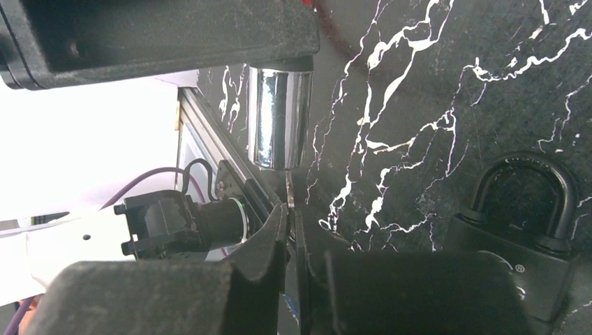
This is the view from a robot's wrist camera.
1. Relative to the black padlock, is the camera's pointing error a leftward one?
yes
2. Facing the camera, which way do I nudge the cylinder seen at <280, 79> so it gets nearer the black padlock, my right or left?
left
